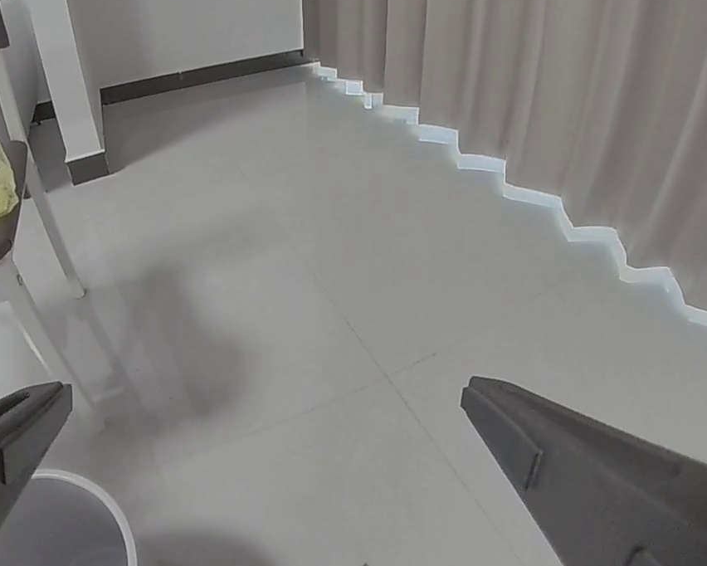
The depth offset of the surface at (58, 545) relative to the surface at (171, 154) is -90 cm.
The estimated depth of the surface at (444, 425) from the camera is 77 cm.
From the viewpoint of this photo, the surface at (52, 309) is 86 cm away.
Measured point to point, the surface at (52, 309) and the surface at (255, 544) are 69 cm apart.
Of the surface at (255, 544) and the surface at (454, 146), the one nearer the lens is the surface at (255, 544).
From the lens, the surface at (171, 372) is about 80 cm away.
